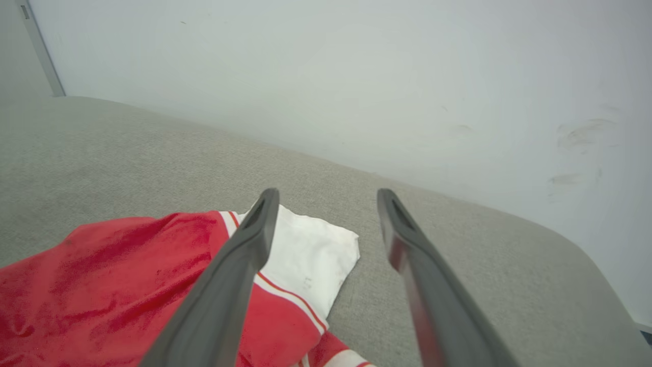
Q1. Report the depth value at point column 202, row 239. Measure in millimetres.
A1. About 241 mm from the camera.

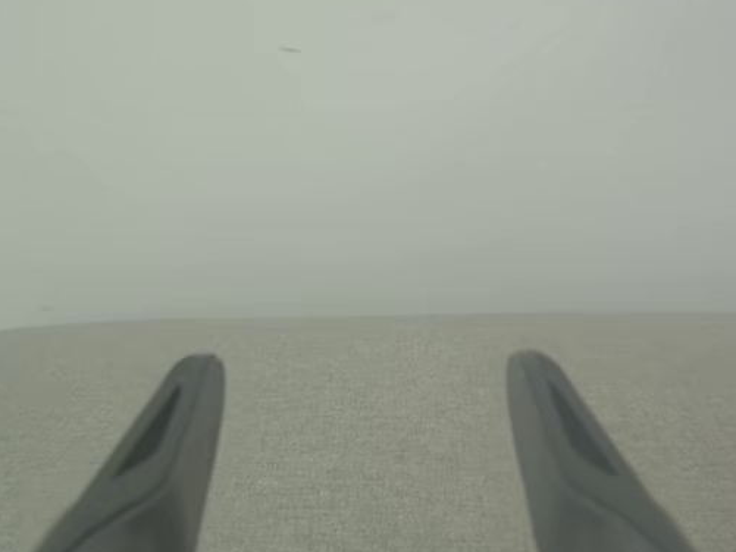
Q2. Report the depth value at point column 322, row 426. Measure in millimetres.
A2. About 369 mm from the camera.

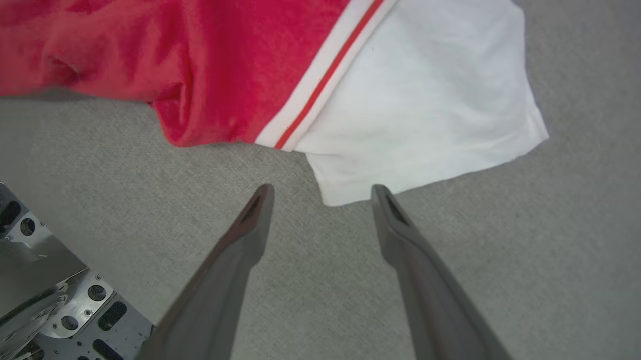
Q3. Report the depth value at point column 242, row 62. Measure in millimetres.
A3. About 123 mm from the camera.

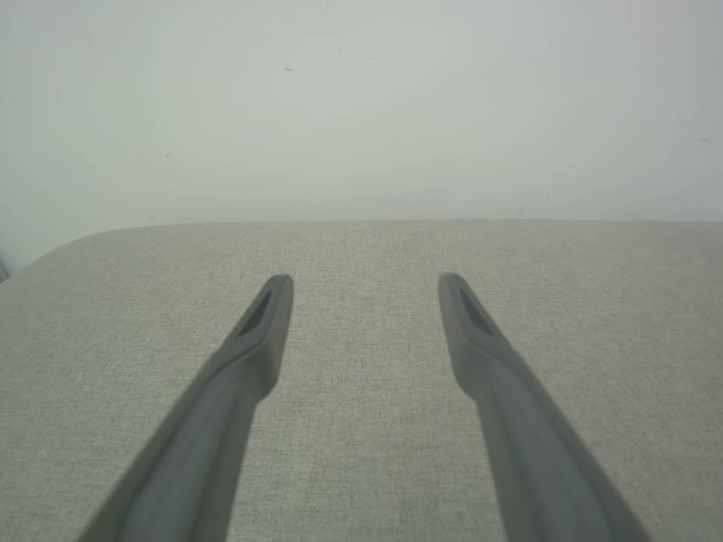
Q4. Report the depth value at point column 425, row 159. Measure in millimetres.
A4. About 582 mm from the camera.

